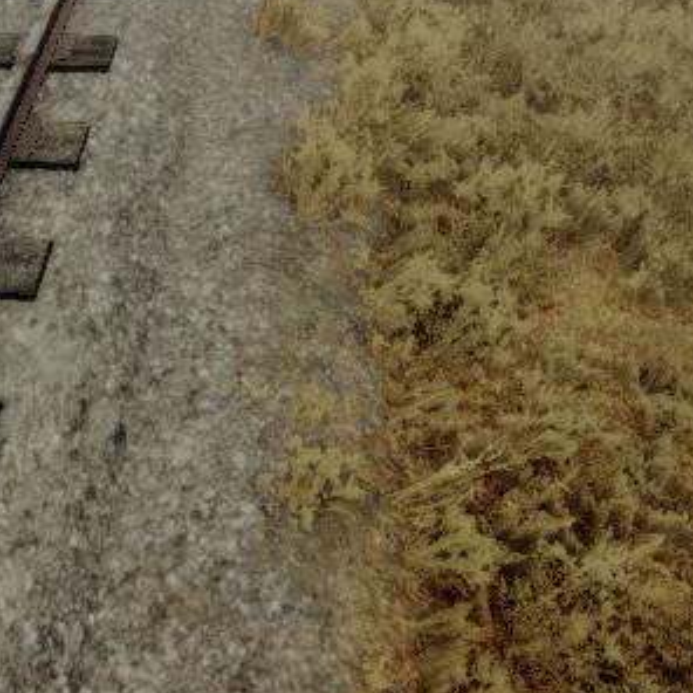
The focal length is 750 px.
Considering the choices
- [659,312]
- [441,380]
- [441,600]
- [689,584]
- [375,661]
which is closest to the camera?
[375,661]

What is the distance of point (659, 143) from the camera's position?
489cm

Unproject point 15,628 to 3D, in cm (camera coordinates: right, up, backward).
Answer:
(-127, -107, -283)

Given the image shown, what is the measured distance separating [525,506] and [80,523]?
2084 millimetres

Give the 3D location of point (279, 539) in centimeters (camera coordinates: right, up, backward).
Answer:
(-31, -81, -331)

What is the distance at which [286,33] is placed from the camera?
5382 mm

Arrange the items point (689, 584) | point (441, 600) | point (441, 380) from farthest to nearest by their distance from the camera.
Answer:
point (441, 380) > point (689, 584) > point (441, 600)

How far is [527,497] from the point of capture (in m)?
3.83

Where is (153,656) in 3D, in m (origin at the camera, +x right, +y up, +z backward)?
(-0.76, -1.19, -2.96)

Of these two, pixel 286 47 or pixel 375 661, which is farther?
pixel 286 47

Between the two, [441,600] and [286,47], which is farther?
[286,47]

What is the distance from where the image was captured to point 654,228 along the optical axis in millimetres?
4871

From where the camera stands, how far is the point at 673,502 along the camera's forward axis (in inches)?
168

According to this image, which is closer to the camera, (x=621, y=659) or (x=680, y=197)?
(x=621, y=659)

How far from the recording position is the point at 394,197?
5202 millimetres

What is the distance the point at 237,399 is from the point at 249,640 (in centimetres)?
109

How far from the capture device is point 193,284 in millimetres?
4015

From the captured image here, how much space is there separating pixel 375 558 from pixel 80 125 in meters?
3.02

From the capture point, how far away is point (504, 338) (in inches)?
161

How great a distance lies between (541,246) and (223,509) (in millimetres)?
2649

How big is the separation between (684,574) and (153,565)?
2.59 meters

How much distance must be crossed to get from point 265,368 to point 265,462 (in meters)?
0.51

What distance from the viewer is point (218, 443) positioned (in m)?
3.50
